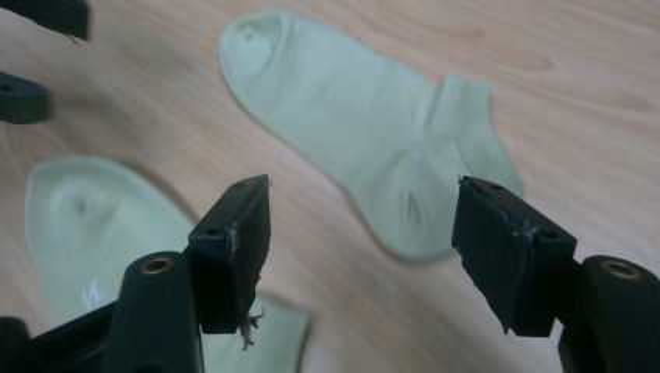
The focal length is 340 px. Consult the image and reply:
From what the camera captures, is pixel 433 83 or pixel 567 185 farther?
pixel 433 83

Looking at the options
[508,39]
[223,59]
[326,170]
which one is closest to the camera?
[326,170]

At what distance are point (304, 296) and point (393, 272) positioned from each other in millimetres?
42

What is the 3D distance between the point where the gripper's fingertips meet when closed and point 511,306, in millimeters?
54

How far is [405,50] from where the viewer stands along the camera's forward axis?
20.3 cm

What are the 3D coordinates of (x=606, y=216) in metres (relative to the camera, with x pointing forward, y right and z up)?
(0.152, 0.126, -0.014)

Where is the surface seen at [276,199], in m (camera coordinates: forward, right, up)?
(0.174, -0.027, -0.007)

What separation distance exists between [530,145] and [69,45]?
30.8 centimetres

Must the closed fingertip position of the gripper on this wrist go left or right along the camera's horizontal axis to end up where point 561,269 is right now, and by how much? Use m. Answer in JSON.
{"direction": "right", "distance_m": 0.038}

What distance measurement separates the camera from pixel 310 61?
207mm

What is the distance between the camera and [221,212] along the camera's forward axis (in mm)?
76

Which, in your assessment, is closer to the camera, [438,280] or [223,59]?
[438,280]

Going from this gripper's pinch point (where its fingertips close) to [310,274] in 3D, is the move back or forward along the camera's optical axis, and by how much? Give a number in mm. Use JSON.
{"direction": "forward", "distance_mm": 45}

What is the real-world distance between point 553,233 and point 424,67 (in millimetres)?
152

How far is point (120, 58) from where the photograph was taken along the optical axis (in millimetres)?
231

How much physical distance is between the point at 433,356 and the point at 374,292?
34mm

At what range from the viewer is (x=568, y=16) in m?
0.200

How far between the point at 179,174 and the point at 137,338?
15.1cm

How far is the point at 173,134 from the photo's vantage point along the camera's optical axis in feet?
0.653

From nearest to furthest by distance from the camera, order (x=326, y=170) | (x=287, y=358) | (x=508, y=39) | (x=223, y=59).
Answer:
1. (x=287, y=358)
2. (x=326, y=170)
3. (x=508, y=39)
4. (x=223, y=59)

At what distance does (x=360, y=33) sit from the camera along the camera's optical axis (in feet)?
0.697

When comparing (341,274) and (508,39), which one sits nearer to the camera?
(341,274)

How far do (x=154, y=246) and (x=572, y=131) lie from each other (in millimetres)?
219

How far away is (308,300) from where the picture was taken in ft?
0.501

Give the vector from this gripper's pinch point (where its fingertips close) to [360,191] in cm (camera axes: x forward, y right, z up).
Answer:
(5.8, 0.7, 0.4)

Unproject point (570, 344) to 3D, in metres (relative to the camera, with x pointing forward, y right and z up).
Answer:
(0.063, 0.045, -0.030)

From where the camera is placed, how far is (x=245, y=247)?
0.075 metres
